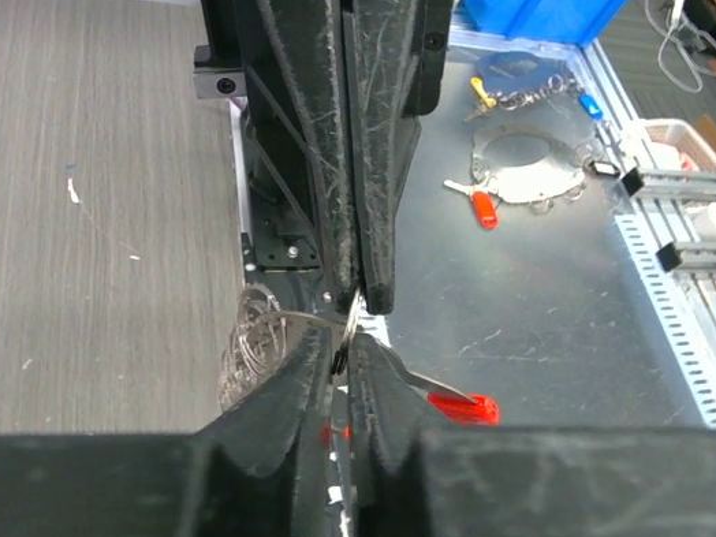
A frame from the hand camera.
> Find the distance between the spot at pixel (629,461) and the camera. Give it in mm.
34 mm
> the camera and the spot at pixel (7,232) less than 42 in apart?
Yes
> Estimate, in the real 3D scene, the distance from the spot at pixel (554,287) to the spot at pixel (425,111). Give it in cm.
49.7 cm
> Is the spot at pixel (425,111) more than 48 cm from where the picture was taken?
No
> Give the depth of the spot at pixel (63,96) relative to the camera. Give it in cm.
58.5 cm
